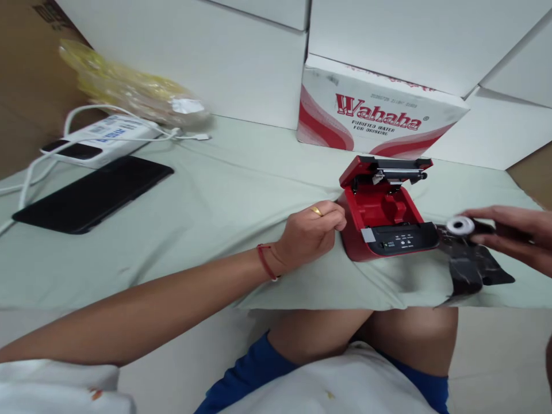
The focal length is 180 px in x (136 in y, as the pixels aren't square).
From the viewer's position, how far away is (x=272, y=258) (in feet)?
0.824

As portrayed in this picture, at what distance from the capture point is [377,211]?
0.308 m

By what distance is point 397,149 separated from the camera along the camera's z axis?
0.402 meters

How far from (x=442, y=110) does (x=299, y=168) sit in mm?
332

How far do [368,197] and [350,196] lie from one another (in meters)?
0.084

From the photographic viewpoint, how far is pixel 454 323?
26.9 cm

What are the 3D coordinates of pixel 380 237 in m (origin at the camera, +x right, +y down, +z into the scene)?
(0.132, 0.054, 0.211)

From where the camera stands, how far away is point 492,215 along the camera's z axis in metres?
0.124

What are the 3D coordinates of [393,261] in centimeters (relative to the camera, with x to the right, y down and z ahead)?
(20.1, 13.1, 27.7)

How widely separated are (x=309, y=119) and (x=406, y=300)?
48.7 centimetres

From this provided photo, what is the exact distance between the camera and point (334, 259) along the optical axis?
0.920 feet

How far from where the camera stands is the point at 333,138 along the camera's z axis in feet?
1.373

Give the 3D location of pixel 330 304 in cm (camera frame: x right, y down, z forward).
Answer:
(7.6, 18.9, 25.7)

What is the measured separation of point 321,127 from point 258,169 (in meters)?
0.188

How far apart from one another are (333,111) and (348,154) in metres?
0.130

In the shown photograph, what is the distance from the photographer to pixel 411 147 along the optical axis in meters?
0.384

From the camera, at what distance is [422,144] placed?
0.366 metres
